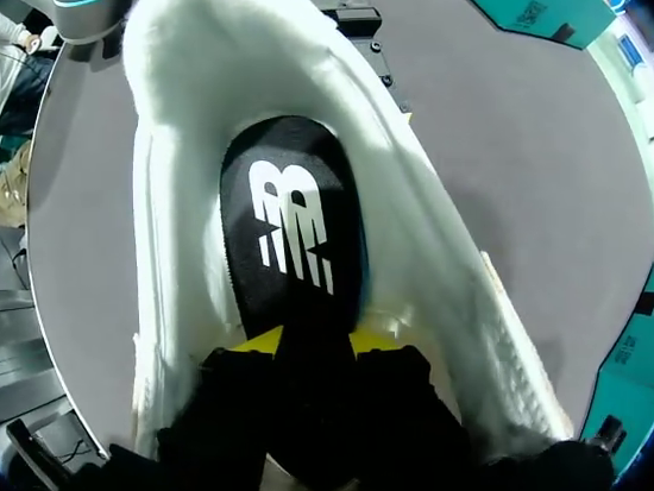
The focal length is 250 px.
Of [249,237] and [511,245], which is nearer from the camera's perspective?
[249,237]

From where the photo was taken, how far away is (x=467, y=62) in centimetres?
14.0

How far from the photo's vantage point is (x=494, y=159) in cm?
13.7

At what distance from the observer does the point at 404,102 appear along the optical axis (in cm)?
9.7

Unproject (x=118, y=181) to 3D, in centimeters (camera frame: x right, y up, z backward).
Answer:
(-16.1, 4.8, -14.1)

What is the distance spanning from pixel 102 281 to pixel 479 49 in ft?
1.229

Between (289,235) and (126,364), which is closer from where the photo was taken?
(289,235)

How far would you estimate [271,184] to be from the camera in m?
0.102

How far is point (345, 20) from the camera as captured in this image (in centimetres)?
8.2

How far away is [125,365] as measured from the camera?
0.453 ft

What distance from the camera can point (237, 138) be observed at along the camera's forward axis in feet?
0.325

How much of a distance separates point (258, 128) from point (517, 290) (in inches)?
7.23

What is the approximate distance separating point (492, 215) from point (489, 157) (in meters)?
0.040

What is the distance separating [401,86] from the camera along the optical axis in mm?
140

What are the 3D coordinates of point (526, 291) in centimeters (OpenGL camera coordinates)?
(14.0, -3.4, -13.4)

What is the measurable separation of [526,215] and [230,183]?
18.5 cm

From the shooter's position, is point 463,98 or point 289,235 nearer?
point 289,235
